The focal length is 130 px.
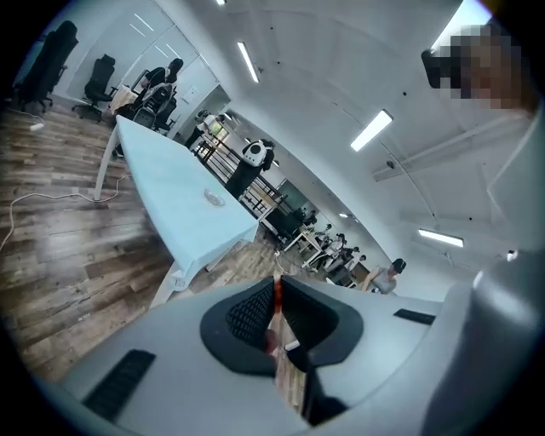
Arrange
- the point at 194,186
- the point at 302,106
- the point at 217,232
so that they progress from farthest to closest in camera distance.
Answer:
the point at 302,106 → the point at 194,186 → the point at 217,232

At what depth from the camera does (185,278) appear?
0.345 m

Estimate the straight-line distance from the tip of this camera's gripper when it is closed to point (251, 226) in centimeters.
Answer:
82.6

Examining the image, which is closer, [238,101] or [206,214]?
[206,214]

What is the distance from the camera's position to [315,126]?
10.474 ft

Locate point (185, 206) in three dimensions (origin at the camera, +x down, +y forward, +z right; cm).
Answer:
(-4.4, 49.6, -38.7)

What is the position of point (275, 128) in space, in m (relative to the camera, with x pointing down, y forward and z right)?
(-2.693, 3.456, 0.049)

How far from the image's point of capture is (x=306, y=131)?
329.4 centimetres

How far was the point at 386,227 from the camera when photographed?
10.871ft

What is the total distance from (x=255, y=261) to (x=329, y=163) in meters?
3.236

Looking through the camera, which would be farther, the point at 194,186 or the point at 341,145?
the point at 341,145

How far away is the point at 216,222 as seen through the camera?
0.605 m

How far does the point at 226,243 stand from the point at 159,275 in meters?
0.873

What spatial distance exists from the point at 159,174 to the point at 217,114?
15.381 ft

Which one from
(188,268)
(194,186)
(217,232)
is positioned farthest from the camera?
(194,186)

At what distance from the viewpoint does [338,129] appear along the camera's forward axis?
2.981 m

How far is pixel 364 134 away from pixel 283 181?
3.388 metres

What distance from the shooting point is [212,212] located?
64.9 centimetres

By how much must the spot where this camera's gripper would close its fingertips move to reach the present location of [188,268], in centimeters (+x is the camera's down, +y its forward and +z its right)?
(10.7, 22.6, -26.9)

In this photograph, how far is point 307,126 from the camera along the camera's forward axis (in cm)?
325.1

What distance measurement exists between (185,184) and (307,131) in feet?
12.541

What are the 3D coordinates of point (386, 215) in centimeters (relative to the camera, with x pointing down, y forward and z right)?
(-4.9, 325.9, 349.5)

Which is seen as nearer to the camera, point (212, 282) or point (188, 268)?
point (188, 268)

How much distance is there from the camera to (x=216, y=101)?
132.82 inches

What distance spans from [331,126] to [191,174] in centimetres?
392.4

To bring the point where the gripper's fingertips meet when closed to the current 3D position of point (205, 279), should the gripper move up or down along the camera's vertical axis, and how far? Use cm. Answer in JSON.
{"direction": "down", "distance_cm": 57.4}

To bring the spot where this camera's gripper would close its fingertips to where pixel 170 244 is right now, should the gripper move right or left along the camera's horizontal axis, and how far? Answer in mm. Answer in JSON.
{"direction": "left", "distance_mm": 333}
